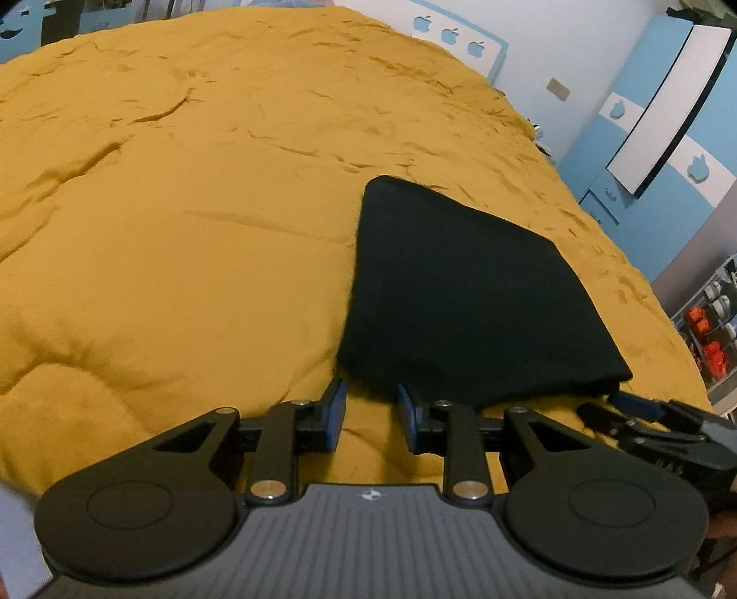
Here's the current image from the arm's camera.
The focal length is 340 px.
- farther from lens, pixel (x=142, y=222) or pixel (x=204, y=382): pixel (x=142, y=222)
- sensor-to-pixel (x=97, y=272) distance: 14 centimetres
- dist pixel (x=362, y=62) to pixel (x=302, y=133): 94 centimetres
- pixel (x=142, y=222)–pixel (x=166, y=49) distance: 71 centimetres
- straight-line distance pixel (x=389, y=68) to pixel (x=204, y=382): 140 centimetres
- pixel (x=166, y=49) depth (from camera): 52 centimetres
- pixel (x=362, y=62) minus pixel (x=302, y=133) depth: 64 centimetres
